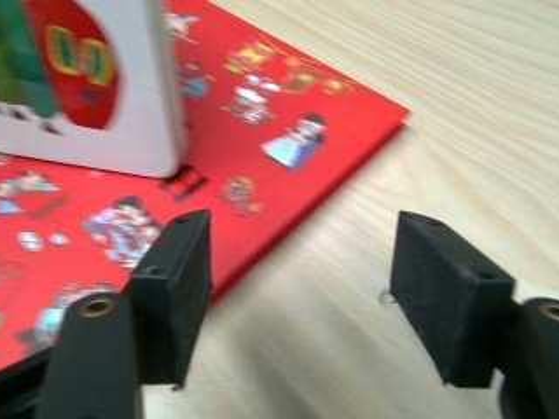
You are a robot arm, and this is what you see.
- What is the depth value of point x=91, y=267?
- Somewhere near 121 mm.
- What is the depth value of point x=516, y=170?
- Somewhere near 157 mm.
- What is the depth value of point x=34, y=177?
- Somewhere near 142 mm.
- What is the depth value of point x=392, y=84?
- Somewhere near 186 mm.
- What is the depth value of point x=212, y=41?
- Somewhere near 189 mm.
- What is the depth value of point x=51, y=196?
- Somewhere near 137 mm.
